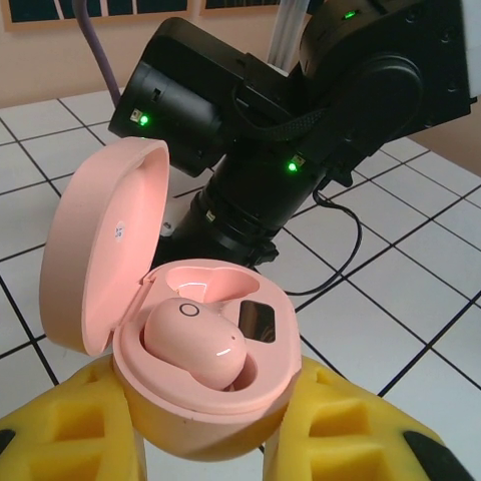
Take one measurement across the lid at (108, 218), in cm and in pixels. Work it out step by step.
Physical size ≈ 4.4 cm
Endpoints: (71, 348), (132, 137)
Size in the image = √((132 − 71)² + (348 − 137)²) = 220 px
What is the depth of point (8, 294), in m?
0.355
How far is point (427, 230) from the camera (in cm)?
50.8
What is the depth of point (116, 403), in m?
0.069
